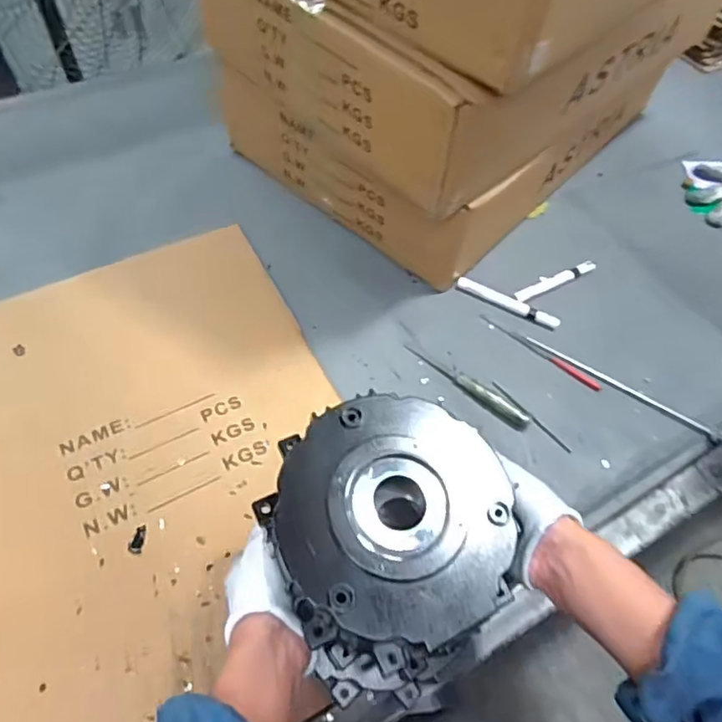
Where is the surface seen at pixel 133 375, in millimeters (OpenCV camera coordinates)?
(-270, 16, 689)

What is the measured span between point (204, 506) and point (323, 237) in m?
0.42

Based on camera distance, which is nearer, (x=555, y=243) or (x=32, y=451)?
(x=32, y=451)

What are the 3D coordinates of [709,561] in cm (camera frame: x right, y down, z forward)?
(85.3, 49.0, 145.1)

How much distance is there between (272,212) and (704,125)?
88.6cm

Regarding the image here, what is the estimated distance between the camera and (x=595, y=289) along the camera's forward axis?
32.09 inches

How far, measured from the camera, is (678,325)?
0.80 m

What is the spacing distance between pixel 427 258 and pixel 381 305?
0.290 ft

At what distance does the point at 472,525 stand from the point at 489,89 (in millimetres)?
372

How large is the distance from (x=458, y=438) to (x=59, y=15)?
48.31 inches

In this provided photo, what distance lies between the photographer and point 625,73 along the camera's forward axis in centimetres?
75.2

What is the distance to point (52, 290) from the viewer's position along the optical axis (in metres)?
0.73

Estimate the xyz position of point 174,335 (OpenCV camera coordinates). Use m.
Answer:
(-0.232, -0.032, 0.719)

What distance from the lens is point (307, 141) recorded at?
77.9cm

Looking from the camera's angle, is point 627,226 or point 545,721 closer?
point 627,226

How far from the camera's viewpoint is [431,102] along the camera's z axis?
1.783ft

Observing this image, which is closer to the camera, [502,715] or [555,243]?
[555,243]

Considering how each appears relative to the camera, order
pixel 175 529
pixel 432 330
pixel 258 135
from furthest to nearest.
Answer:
pixel 258 135, pixel 432 330, pixel 175 529

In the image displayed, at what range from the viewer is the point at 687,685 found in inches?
13.70

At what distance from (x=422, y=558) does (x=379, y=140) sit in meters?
0.45

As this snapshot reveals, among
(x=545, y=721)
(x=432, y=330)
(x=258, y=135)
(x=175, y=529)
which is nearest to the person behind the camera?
(x=175, y=529)

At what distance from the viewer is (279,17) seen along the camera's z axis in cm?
62.4

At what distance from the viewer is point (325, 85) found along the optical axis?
64.1 centimetres
